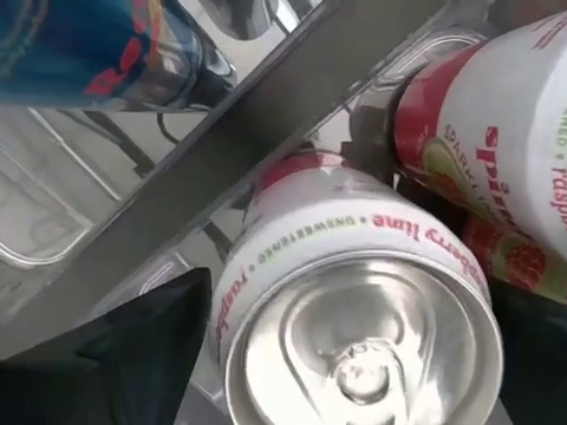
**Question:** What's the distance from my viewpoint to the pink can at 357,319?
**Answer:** ~7.7 centimeters

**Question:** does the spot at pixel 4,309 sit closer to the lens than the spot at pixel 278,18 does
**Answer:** no

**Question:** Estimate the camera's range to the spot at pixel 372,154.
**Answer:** ~19.2 centimeters

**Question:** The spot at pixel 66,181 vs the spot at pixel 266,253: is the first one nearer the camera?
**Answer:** no

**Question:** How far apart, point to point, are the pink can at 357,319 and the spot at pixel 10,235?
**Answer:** ~19.8 centimeters

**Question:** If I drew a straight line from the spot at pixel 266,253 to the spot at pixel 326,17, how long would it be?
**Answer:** ~14.3 centimeters

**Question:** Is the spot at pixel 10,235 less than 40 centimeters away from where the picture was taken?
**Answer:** yes

